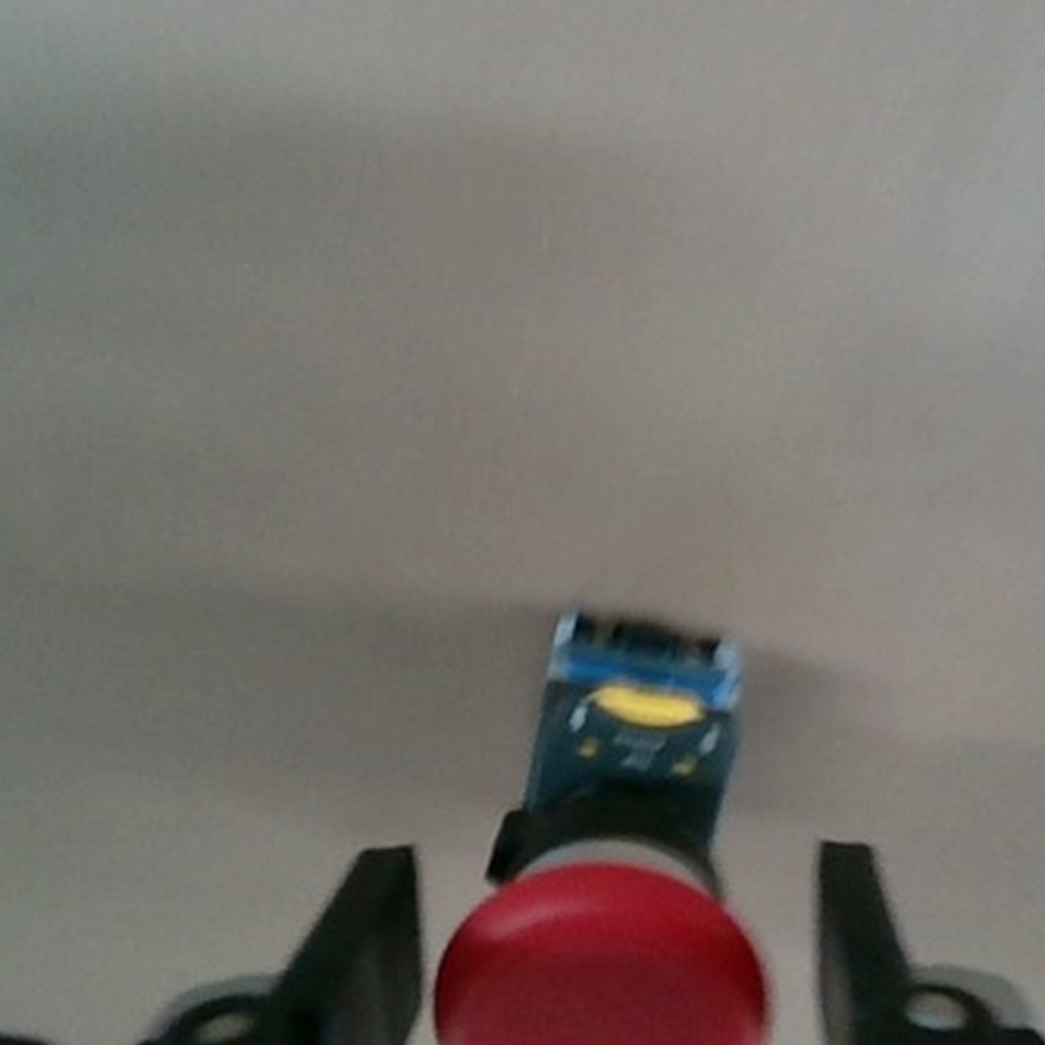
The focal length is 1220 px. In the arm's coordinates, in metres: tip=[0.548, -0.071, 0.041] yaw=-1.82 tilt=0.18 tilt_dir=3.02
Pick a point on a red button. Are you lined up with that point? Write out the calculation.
Red button: pixel (599, 1009)
Spot straight below the gripper: (618, 910)
Gap right in the image ≈ -0.001 m
Gap up in the image ≈ 0.004 m
Image right, in the arm's axes = (cos(yaw), sin(yaw)) = (cos(-1.82), sin(-1.82)) = (-0.247, -0.969)
Image up, in the arm's axes = (-sin(yaw), cos(yaw)) = (0.969, -0.247)
Move = gap right * image right + gap up * image up = -0.001 * (-0.247, -0.969) + 0.004 * (0.969, -0.247) = (0.004, 0.000) m
Target = tip + move = (0.548, -0.071) + (0.004, 0.000) = (0.552, -0.071) m
Length of the move = sqrt(0.004^2 + 0.000^2) = 0.004 m
Lined up (within 0.02 m)? 0.004 < 0.02, so yes
